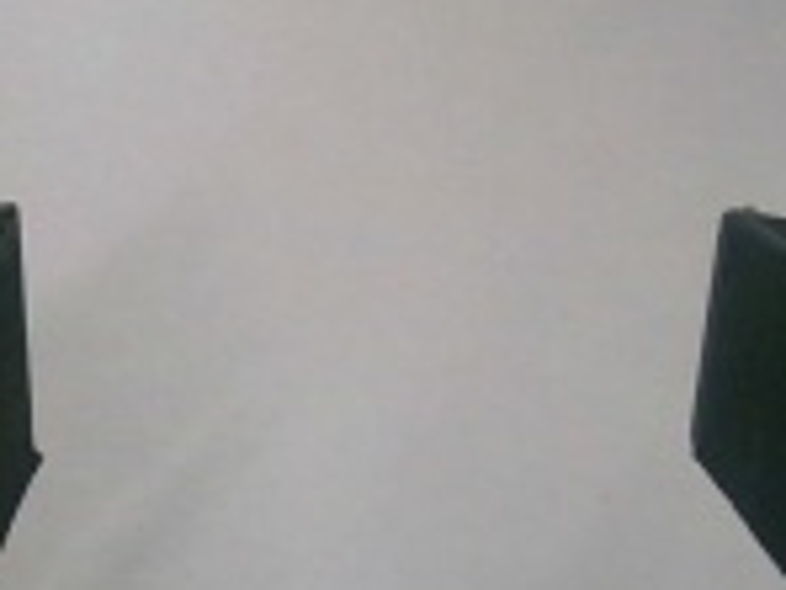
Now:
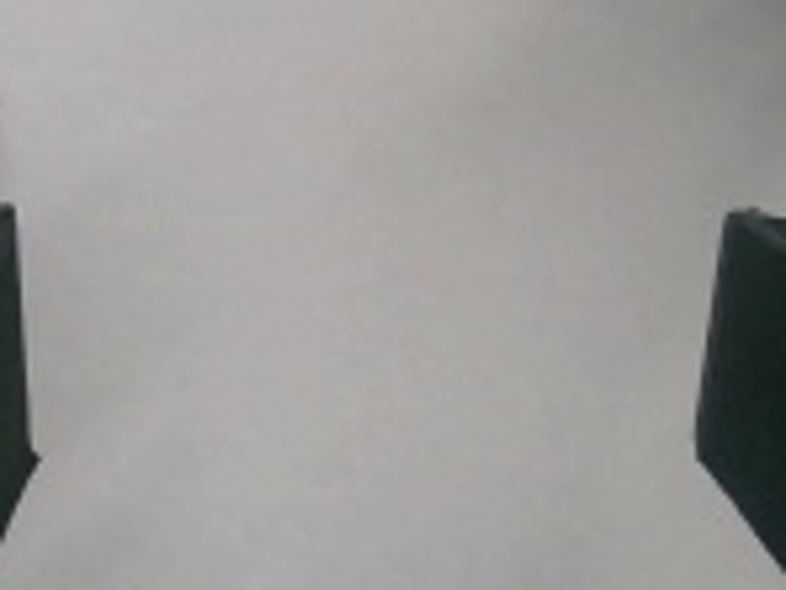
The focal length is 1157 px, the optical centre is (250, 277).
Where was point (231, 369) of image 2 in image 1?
[161, 258]
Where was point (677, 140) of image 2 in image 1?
[648, 46]
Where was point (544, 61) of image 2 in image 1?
out of view
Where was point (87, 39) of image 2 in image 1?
out of view
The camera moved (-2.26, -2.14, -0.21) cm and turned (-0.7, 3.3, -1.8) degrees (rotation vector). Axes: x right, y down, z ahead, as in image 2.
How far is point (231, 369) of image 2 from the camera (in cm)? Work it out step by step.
In image 1: (161, 258)
Lens distortion: small
Corrected for the turn = (161, 258) rotated by (0.7, -3.3, 1.8) degrees = (94, 240)
Disparity in x = 94 − 231 = -137 px
Pixels from centre = 94 − 250 = -156 px
Depth = (focal length × move right − pixels from centre × move ahead) / disparity = (1157 × (-2.26) − (-156) × (-0.21)) / (-137) = (-2614.82 − 32.76) / (-137) = -2647.58 / (-137) = 19.3 cm
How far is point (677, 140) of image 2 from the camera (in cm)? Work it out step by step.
In image 1: (648, 46)
Lens distortion: small
Corrected for the turn = (648, 46) rotated by (0.7, -3.3, 1.8) degrees = (583, 47)
Disparity in x = 583 − 677 = -94 px
Pixels from centre = 583 − 250 = 333 px
Depth = (focal length × move right − pixels from centre × move ahead) / disparity = (1157 × (-2.26) − 333 × (-0.21)) / (-94) = (-2614.82 − (-69.93)) / (-94) = -2544.89 / (-94) = 27.1 cm
